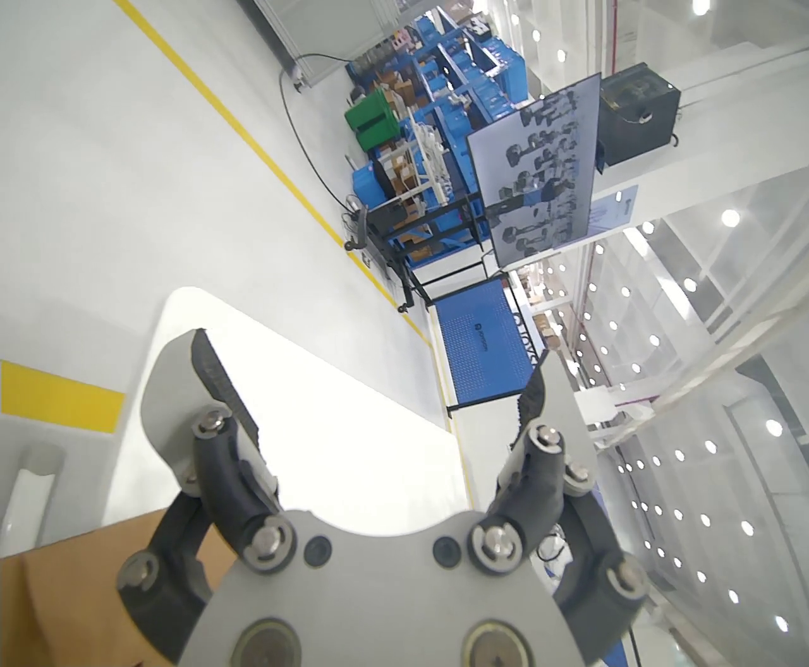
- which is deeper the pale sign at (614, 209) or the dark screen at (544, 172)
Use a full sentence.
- Checking the pale sign at (614, 209) against the dark screen at (544, 172), the farther from the camera turns out to be the pale sign.
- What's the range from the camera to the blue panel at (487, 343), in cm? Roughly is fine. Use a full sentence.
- The estimated depth of the blue panel at (487, 343) from the camera is 376cm.
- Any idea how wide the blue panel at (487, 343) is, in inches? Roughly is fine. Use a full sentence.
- The real width of the blue panel at (487, 343) is roughly 35in.
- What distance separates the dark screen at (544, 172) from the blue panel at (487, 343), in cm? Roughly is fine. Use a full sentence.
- The estimated distance from the blue panel at (487, 343) to the dark screen at (544, 172) is 210cm.
